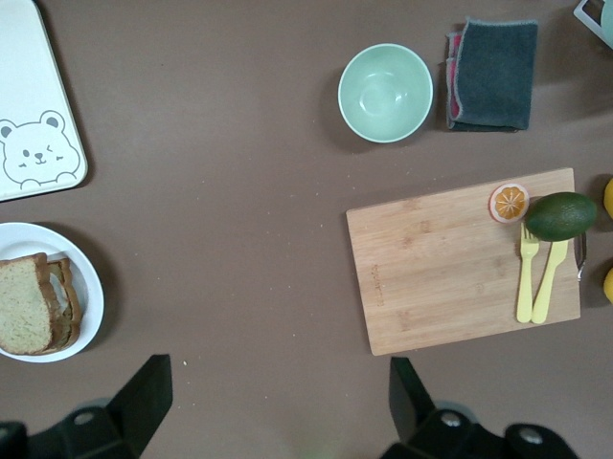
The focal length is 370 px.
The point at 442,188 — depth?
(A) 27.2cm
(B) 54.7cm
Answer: (B) 54.7cm
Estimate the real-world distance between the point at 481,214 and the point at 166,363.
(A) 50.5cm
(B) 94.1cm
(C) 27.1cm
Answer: (A) 50.5cm
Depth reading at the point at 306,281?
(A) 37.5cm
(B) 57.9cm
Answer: (B) 57.9cm
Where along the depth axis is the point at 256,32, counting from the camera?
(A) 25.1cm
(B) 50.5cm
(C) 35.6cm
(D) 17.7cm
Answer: (B) 50.5cm
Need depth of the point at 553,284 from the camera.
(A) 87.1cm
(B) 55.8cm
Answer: (B) 55.8cm
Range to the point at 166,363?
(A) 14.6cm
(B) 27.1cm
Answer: (A) 14.6cm
